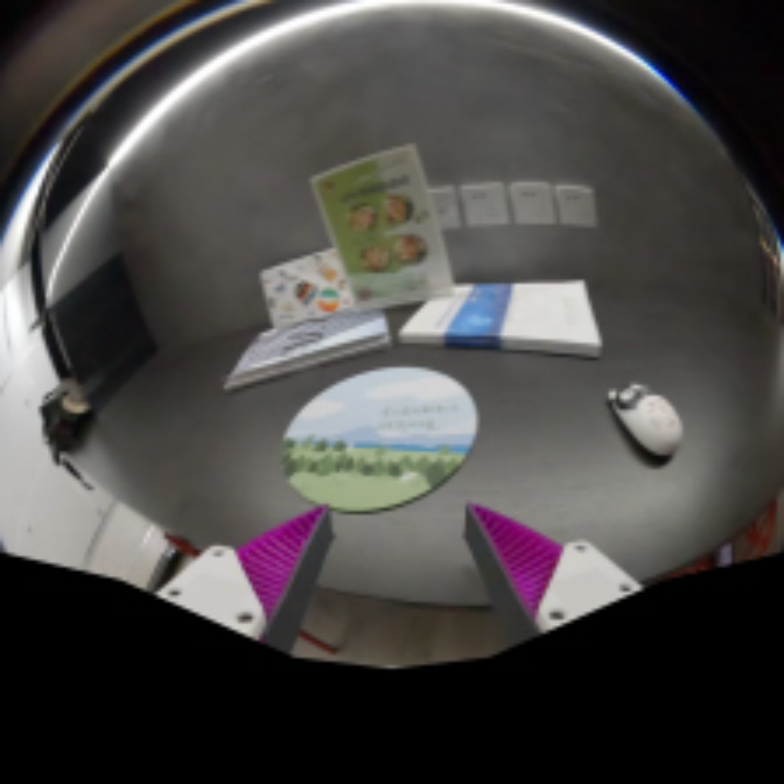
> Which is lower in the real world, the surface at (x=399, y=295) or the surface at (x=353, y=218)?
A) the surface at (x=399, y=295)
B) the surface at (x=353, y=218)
A)
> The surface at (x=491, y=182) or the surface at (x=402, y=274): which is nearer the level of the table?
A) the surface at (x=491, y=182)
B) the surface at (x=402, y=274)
B)
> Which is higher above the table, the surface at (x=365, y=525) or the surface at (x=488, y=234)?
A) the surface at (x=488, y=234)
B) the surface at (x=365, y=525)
A)
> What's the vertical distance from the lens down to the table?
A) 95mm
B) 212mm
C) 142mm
B)
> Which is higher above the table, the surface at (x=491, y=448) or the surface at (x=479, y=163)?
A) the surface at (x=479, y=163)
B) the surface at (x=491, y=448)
A)
